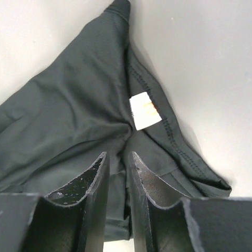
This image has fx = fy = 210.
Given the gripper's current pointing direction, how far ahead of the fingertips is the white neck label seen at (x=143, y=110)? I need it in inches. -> 2.1 in
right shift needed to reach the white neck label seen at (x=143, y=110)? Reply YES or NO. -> YES
